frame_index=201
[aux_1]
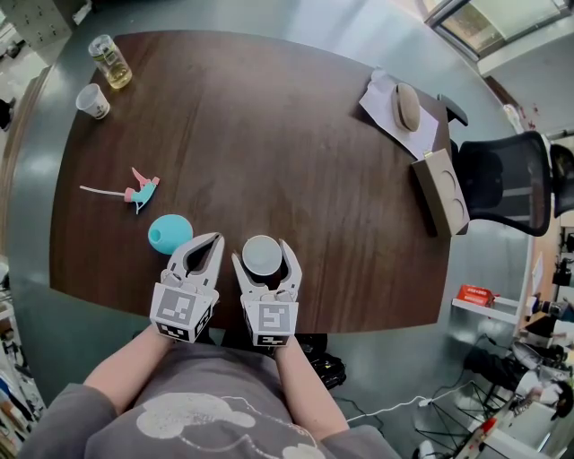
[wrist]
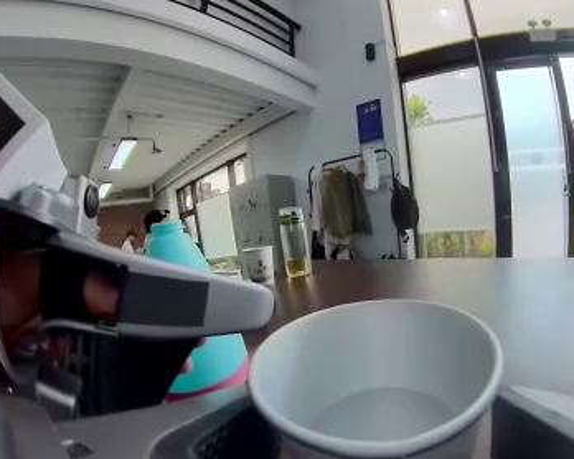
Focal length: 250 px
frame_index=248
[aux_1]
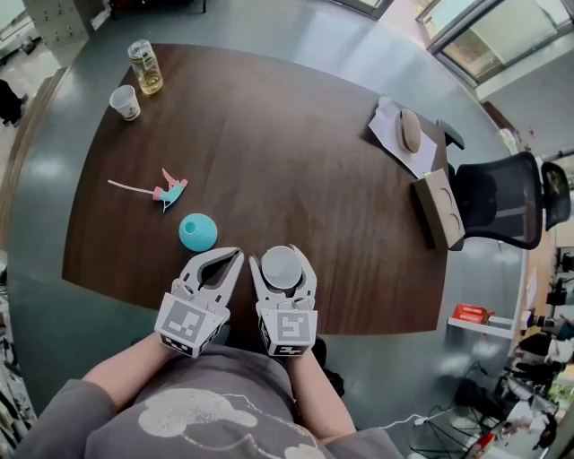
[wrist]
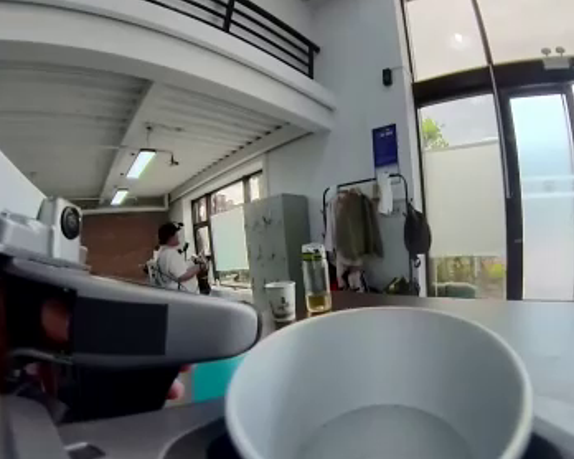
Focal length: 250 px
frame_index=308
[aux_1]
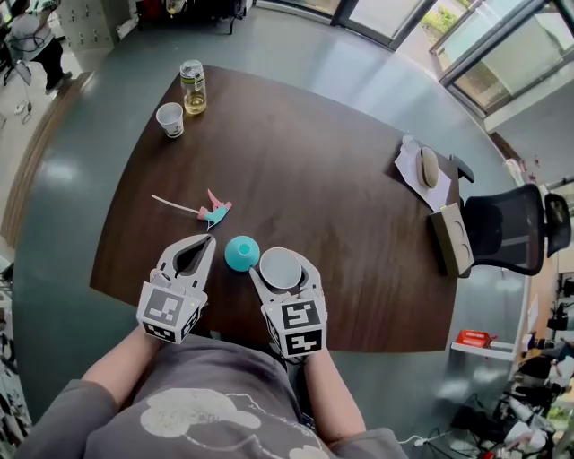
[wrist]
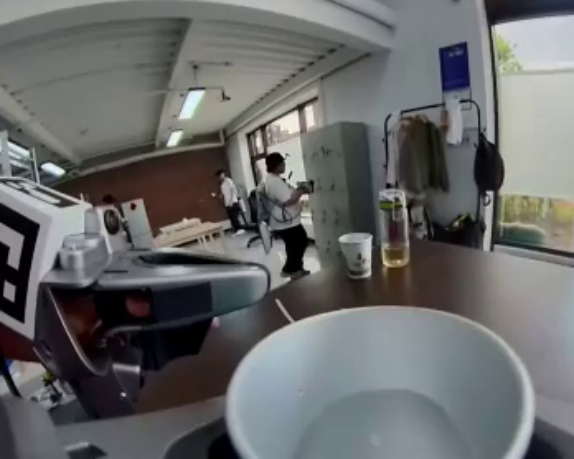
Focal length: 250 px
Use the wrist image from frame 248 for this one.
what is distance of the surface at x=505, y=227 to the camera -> 1.84 m
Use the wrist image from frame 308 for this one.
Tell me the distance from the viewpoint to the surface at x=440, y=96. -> 2.04 m
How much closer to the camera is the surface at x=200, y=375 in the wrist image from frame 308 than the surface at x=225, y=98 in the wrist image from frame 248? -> 2.16 m
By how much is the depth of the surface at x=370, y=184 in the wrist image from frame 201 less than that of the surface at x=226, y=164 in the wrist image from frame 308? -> 4.82 m
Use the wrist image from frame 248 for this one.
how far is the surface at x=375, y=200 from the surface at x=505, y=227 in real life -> 1.41 m
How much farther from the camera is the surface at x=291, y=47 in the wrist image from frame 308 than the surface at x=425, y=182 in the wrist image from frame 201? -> 0.55 m
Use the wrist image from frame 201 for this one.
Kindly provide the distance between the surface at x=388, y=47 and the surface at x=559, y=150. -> 2.16 m
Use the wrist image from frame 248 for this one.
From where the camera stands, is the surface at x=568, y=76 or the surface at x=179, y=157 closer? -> the surface at x=568, y=76
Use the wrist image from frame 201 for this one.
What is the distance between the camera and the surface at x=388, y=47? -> 2.40 m
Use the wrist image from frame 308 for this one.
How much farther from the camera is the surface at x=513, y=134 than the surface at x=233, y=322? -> 1.24 m
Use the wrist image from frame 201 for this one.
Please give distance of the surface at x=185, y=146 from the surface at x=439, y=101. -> 4.34 m
